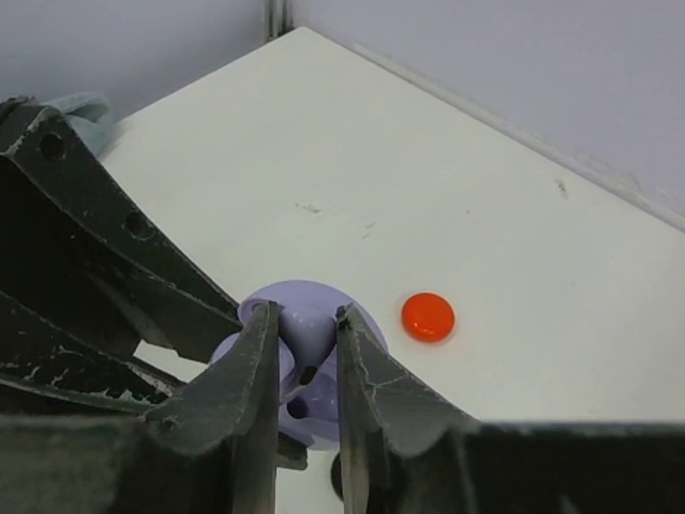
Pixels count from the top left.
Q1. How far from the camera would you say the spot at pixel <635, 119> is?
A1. Approx. 613 mm.

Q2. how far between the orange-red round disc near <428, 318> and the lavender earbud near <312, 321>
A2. Approx. 378 mm.

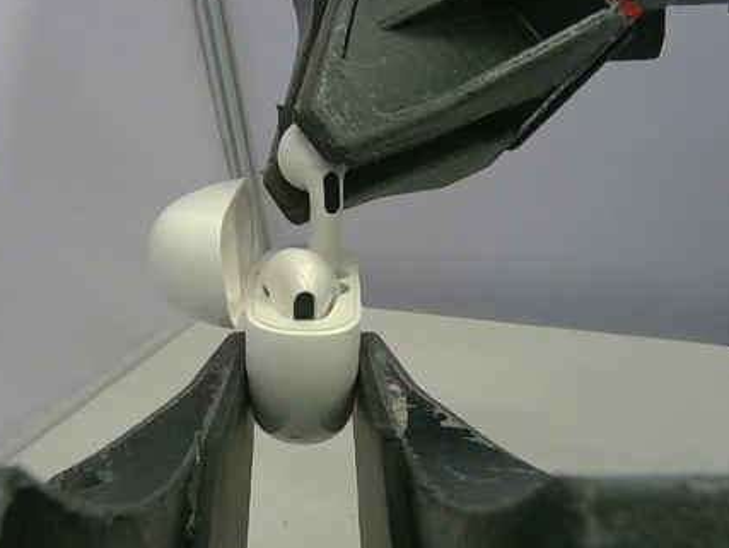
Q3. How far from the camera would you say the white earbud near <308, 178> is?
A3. Approx. 121 mm.

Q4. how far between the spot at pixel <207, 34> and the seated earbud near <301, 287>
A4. Approx. 907 mm.

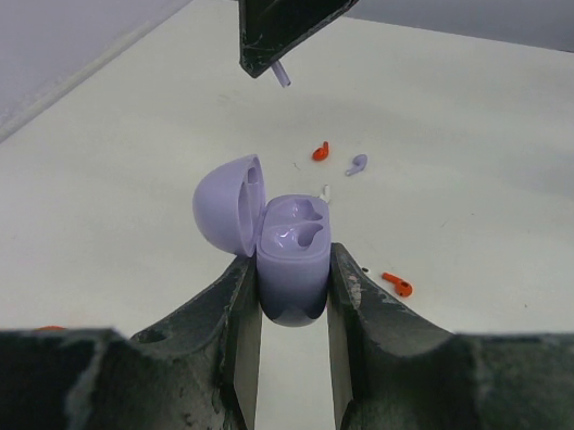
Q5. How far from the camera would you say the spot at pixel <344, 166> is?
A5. Approx. 486 mm.

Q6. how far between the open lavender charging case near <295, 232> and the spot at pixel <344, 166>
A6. Approx. 379 mm.

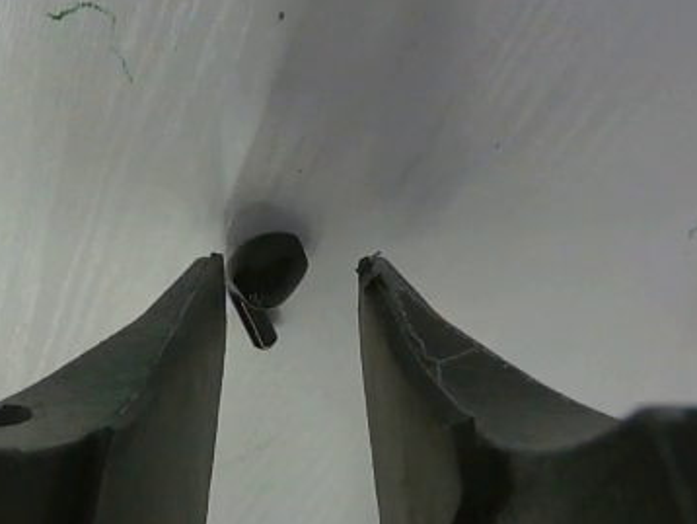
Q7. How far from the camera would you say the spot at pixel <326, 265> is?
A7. Approx. 164 mm.

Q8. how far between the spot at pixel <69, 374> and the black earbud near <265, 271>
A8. Approx. 69 mm.

